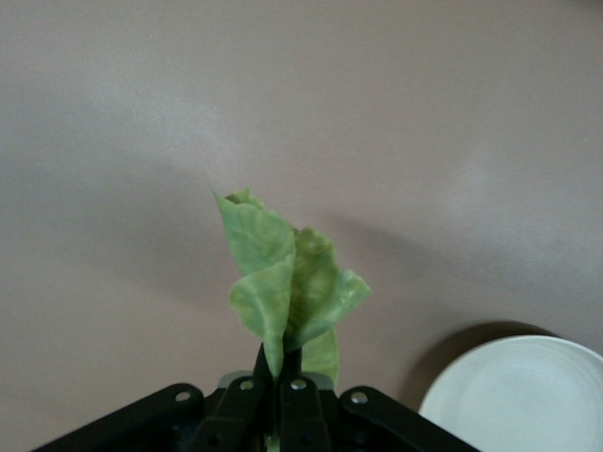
Question: How much extra distance from the camera does point (274, 54) have compared with the folded leaf at (286, 282)? Spell it out.
Answer: eighteen centimetres

Question: Quick check: how far is the pale plate at (523, 396) from the folded leaf at (286, 282)? Spell it out.
Answer: thirty-two centimetres

Question: What depth would a depth sensor at the camera report for point (585, 365)? Spell it out.
Answer: thirty-three centimetres

Question: Can you tell how far the pale plate at (523, 396) is from the camera? Spell it out.
Answer: thirty-four centimetres

Question: Find the depth of point (89, 180). Spell it out.
Answer: thirty-four centimetres

Question: Tell me the distance between point (585, 365) and point (547, 229). Spell it out.
Answer: thirteen centimetres

